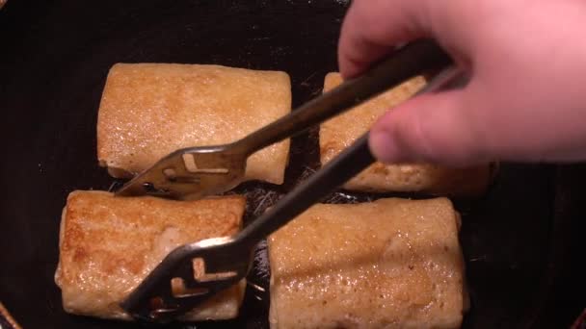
As for the spot at <385, 56> and the rolled pancake located at <188, 113>, the farther away is the rolled pancake located at <188, 113>.
In this image, the depth of the spot at <369, 254> is roughly 45.3 centimetres.
From the viewpoint of this photo, the spot at <19, 187> is 50.5 centimetres away.
